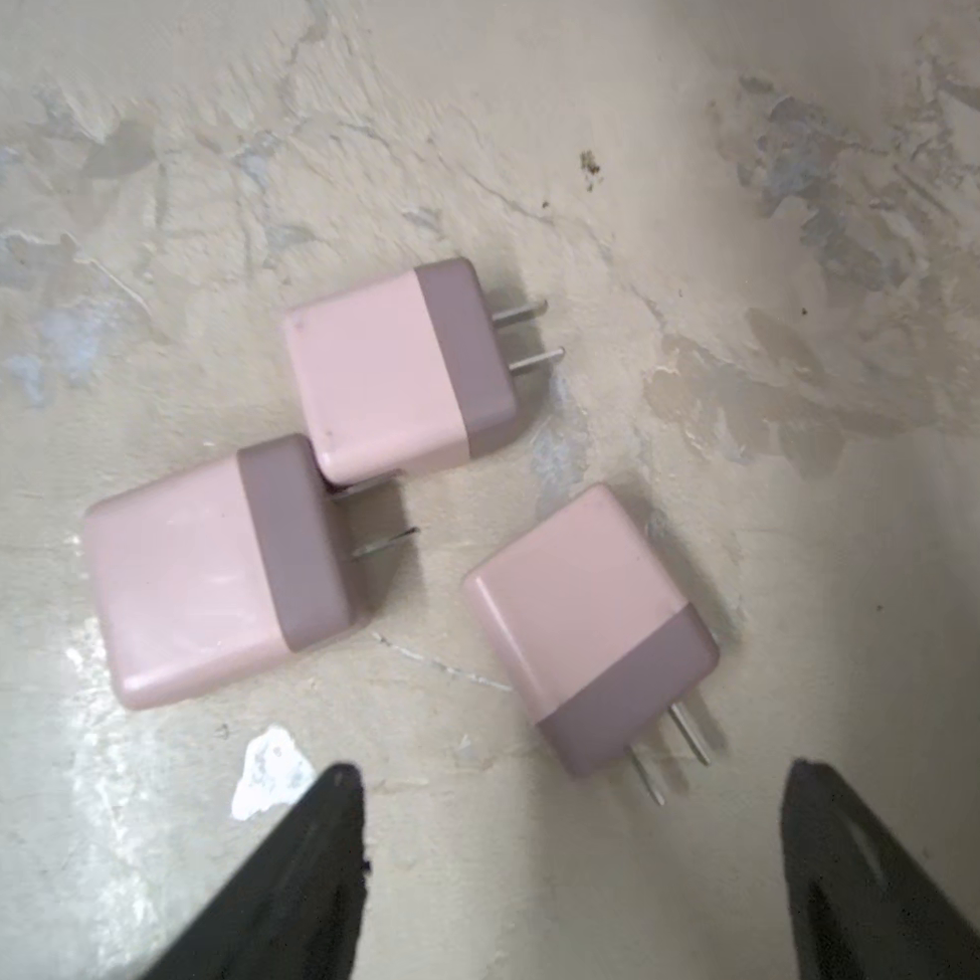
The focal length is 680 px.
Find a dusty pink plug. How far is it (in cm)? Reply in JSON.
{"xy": [601, 639], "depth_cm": 14.4}
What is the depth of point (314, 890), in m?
0.07
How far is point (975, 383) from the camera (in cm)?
20.5
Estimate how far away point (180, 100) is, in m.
0.19
